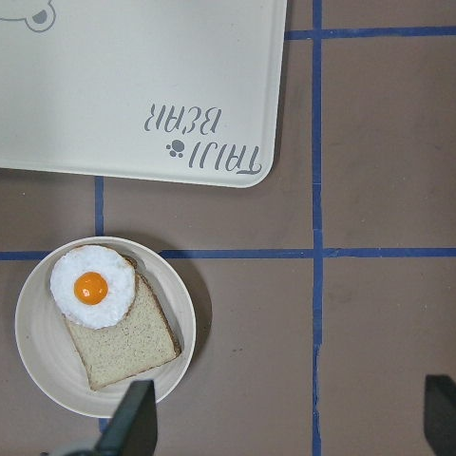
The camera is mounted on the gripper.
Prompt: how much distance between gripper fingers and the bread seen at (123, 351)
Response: 366 mm away.

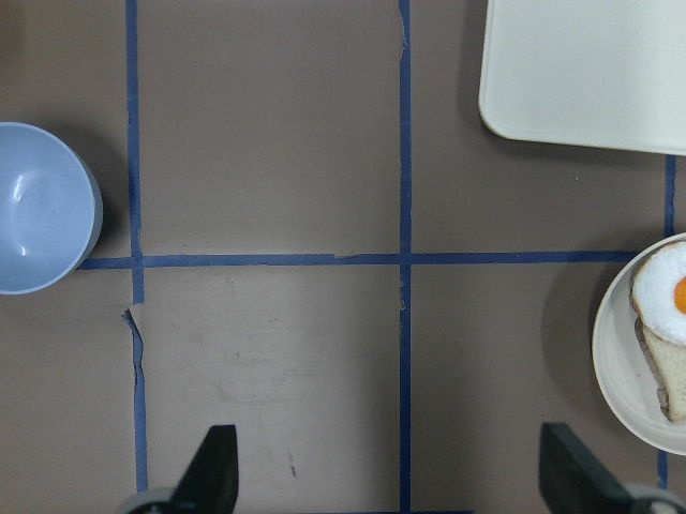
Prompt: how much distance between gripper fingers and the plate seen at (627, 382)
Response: 380 mm away.

